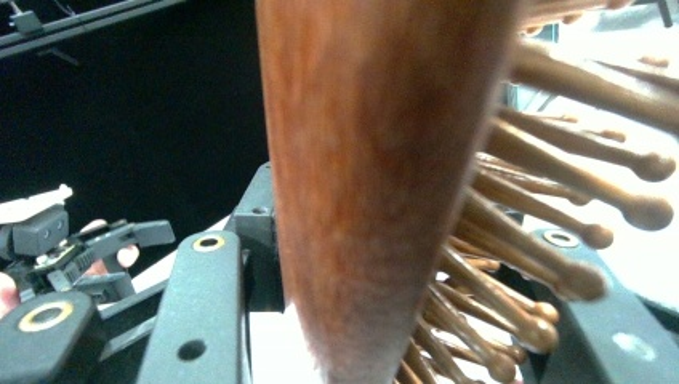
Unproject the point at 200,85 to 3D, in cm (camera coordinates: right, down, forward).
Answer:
(-44.5, -34.9, 112.4)

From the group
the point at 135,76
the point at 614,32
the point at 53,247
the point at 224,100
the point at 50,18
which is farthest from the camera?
the point at 614,32

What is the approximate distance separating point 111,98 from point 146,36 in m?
0.213

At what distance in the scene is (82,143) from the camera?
1.038 meters

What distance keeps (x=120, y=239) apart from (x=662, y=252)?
0.511m

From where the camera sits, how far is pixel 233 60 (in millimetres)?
1136

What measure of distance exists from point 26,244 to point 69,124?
2.968 feet

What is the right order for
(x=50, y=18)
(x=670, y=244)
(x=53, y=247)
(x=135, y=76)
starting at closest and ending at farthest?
(x=670, y=244), (x=53, y=247), (x=50, y=18), (x=135, y=76)

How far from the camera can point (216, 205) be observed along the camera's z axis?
129.4cm

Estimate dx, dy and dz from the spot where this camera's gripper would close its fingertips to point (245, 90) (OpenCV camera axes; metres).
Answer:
(-0.325, -0.360, 1.076)

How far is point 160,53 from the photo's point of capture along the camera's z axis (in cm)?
104.1

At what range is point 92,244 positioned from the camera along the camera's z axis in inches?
13.86

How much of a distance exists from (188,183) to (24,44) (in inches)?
21.94

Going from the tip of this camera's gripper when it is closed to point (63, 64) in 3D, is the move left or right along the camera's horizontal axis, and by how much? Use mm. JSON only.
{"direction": "left", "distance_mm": 764}

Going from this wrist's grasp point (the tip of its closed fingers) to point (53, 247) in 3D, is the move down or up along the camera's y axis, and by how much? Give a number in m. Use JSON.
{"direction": "down", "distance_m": 0.043}

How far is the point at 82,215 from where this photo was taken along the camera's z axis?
1.109 m

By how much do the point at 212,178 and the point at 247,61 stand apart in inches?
16.74

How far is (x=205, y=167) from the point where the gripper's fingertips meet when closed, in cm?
121.5

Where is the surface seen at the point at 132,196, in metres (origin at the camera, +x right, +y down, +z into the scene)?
(-0.692, 0.010, 1.161)

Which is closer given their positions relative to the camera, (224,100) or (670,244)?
(670,244)

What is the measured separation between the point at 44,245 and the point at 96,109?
89.5 cm

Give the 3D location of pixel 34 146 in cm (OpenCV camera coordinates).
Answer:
(-86.5, -13.3, 98.2)

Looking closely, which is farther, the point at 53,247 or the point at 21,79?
the point at 21,79

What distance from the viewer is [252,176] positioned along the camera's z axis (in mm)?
1305

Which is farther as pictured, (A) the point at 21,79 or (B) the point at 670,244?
(A) the point at 21,79

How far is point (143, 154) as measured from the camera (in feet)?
3.704

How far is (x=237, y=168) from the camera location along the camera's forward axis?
1274 mm
